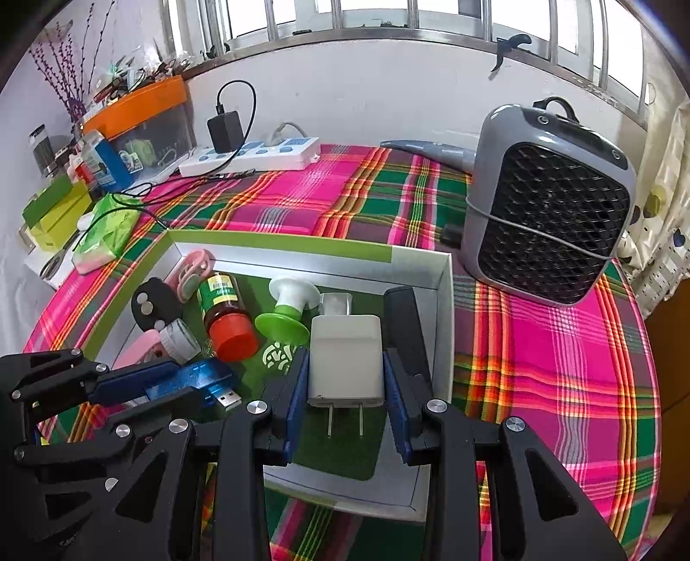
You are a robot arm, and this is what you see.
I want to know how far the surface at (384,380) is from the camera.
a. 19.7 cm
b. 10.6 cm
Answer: b. 10.6 cm
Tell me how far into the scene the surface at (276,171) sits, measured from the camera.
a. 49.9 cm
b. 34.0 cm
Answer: b. 34.0 cm
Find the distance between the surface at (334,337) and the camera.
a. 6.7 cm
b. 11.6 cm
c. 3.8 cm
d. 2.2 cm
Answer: b. 11.6 cm
